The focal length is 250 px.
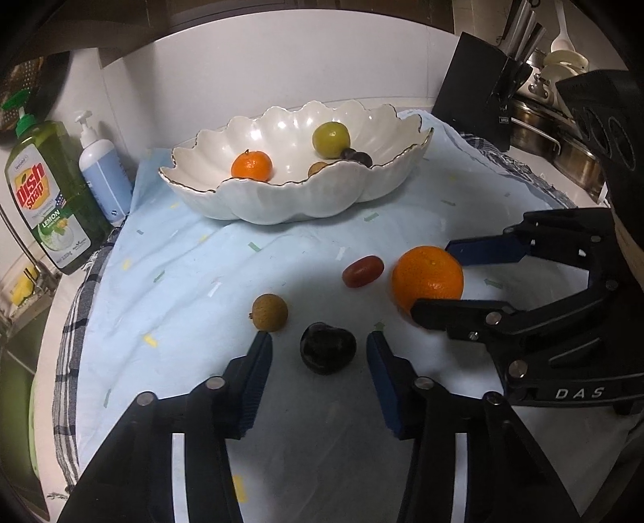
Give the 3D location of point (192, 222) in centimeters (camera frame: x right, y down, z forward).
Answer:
(-13.4, -5.5, 23.5)

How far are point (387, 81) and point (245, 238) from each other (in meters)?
0.42

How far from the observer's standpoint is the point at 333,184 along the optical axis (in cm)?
14.7

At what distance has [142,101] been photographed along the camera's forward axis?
222mm

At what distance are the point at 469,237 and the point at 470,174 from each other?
0.466 feet

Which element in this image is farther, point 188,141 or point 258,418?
point 188,141

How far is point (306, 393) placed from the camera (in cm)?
11.8

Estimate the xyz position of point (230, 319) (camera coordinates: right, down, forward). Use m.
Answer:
(-0.058, 0.030, 0.153)

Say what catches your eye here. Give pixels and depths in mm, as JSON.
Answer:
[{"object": "red oval fruit", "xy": [362, 271], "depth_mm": 158}, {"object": "dark plum", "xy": [328, 348], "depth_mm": 116}, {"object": "brown longan", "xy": [269, 313], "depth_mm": 138}, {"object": "knife block", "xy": [487, 100], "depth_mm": 269}, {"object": "pale blue cloth", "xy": [193, 281], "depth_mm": 176}, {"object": "big orange", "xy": [427, 279], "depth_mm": 124}]

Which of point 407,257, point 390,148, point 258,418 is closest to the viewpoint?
point 258,418

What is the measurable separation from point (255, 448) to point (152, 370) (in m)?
0.09

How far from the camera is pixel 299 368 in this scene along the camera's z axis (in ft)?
0.42

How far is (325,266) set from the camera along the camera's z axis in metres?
0.18

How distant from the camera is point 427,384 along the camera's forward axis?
0.238 ft

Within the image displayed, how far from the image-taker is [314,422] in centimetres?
10.8

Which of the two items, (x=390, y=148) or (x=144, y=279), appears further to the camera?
(x=390, y=148)

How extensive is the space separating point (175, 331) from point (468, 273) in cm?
21.2

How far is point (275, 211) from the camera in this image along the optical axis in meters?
0.17
